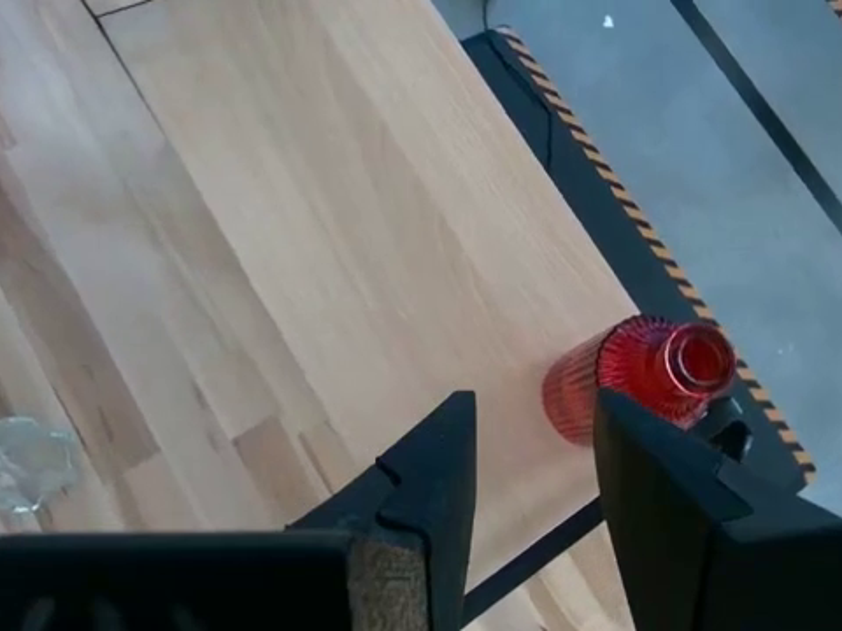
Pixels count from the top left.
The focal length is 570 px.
Input: What is the lateral distance, with direction, from the gripper tips to the ribbed red vase located at (662,360)? Answer in centimetres. Use a full sentence.
Output: The left-right offset of the ribbed red vase located at (662,360) with respect to the end effector is 6.1 centimeters to the right.
Input: What distance along the pointing axis separates the jaws from the ribbed red vase located at (662,360)? Answer in centimetres. Use a full sentence.
Output: Moving straight along its axis, the tool tip reaches the level of the ribbed red vase located at (662,360) after 11.1 centimeters.
